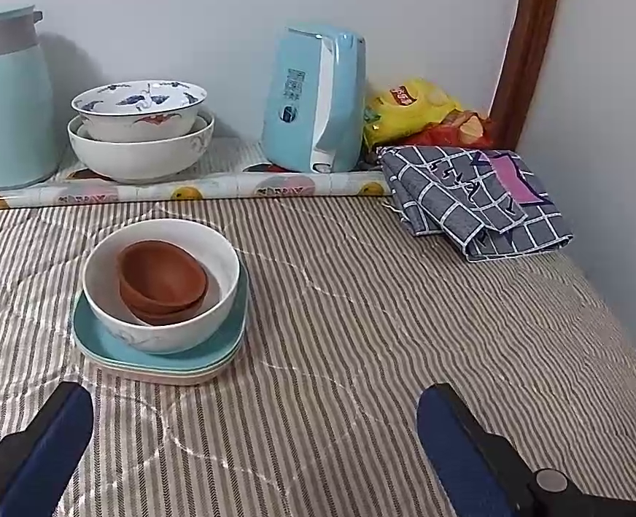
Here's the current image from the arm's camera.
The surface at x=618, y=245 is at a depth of 623 mm.
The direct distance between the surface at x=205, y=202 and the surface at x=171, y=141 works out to 89 mm.
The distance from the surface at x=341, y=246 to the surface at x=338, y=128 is 146 mm.
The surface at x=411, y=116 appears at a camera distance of 667 mm.
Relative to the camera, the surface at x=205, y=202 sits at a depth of 533 mm.
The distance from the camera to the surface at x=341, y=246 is 513 mm.
